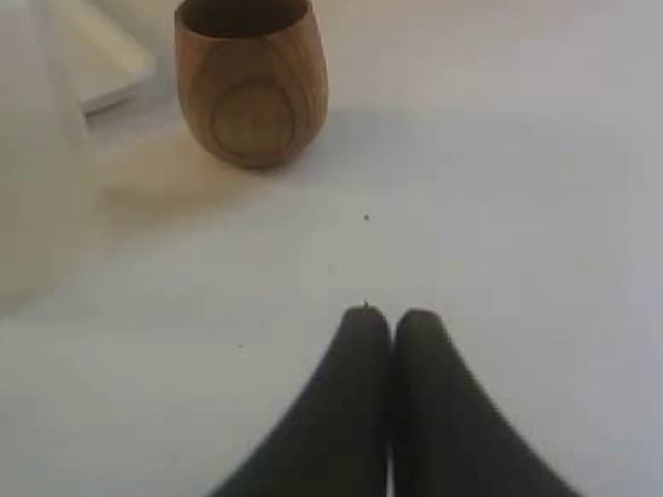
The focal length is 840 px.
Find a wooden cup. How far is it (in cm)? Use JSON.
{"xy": [252, 62], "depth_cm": 41.6}
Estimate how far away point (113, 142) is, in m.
0.499
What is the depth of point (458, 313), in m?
0.370
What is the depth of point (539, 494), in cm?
7.5
